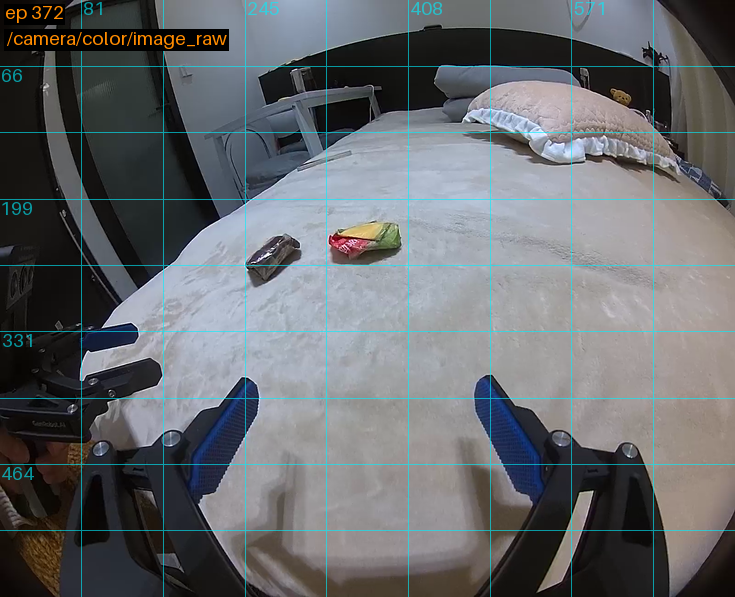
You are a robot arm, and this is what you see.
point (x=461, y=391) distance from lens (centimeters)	15.7
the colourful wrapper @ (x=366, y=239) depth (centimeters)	26.3
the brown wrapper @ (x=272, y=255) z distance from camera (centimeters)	28.5
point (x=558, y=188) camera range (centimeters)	31.9
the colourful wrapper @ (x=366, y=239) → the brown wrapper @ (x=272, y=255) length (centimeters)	10.2
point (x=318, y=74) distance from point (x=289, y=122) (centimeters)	43.0
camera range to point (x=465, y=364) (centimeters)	17.0
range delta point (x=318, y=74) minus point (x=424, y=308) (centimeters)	125.6
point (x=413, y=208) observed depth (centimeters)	32.7
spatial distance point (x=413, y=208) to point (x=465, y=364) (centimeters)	22.1
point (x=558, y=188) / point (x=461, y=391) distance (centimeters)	36.1
